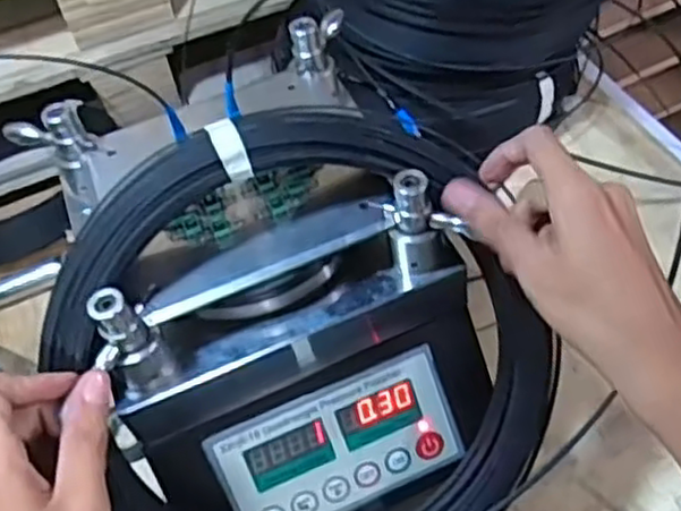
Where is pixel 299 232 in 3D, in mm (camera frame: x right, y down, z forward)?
(-23, -14, 470)

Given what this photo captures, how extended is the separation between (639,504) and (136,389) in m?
0.395

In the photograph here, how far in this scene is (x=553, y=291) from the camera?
0.386 meters

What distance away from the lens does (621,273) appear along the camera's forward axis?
0.372 metres

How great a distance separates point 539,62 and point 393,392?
1.377 ft

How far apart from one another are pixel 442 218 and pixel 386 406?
140 millimetres

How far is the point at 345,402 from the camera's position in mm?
503

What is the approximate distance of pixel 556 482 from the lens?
628 millimetres

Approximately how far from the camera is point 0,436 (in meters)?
0.370

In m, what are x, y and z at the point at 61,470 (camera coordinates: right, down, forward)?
(-0.132, 0.102, 0.384)

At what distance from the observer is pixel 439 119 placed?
30.30 inches

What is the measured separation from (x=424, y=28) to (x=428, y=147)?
32.1 cm

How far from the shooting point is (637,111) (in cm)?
89.3

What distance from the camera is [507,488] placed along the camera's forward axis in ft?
1.593

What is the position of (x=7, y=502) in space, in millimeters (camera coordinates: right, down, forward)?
(-147, 109, 360)

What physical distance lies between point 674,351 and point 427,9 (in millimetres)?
453

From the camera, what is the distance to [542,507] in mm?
619
